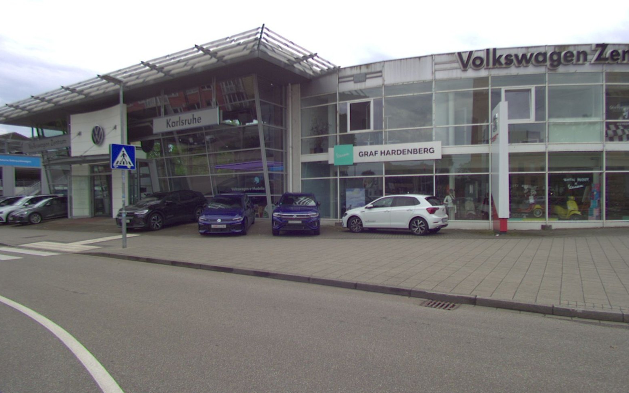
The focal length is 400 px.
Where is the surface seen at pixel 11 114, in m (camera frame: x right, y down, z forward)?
(-20.41, -5.35, 27.13)

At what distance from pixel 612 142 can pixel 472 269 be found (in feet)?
40.3

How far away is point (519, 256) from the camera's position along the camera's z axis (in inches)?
384

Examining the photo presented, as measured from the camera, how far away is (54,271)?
893 cm

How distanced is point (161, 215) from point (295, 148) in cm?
707

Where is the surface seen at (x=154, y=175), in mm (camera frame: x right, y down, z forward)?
(-9352, -1172, 23523)

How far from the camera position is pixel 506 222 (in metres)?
14.2

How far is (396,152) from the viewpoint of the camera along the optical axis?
17474 mm

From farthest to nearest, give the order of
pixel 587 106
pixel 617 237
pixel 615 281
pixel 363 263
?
1. pixel 587 106
2. pixel 617 237
3. pixel 363 263
4. pixel 615 281

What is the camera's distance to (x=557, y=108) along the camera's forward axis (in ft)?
62.6

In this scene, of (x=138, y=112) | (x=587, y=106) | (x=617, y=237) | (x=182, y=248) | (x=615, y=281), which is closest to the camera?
(x=615, y=281)

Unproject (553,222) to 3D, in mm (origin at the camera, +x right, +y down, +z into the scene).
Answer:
(9585, 1014, 16161)

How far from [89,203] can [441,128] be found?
66.4 feet

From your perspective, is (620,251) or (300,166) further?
(300,166)

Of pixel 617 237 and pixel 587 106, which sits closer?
pixel 617 237

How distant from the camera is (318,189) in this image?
21026 mm

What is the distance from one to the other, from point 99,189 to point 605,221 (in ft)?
99.4

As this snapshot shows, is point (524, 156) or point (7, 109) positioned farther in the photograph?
point (7, 109)

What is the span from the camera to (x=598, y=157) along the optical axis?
675 inches

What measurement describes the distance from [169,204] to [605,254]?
51.8 ft

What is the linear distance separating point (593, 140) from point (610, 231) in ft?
12.4

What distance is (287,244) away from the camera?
12.4m

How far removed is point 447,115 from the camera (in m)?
18.3
